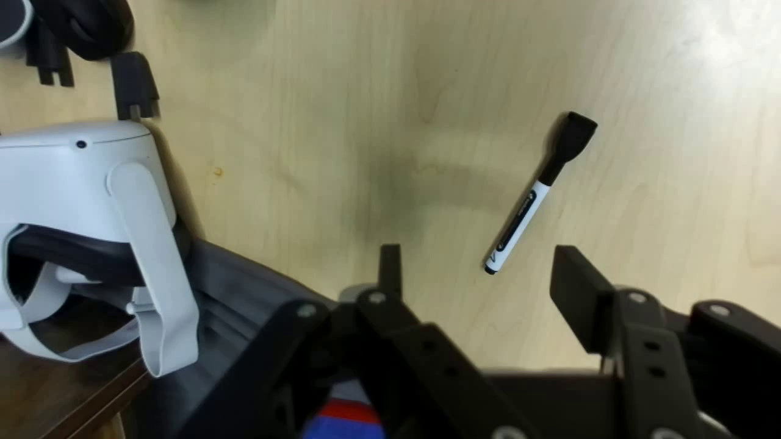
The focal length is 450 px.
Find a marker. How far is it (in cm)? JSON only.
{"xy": [529, 207], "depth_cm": 31.3}
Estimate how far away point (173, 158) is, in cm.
37.7
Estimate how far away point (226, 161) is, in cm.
36.7
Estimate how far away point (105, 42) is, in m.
0.330
